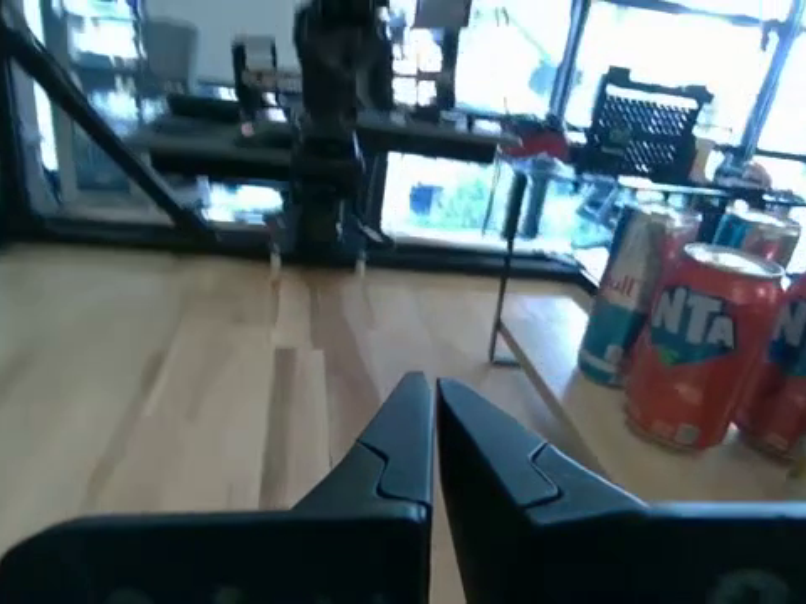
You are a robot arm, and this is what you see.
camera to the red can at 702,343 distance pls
~31.4 centimetres
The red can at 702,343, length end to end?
~12.8 centimetres
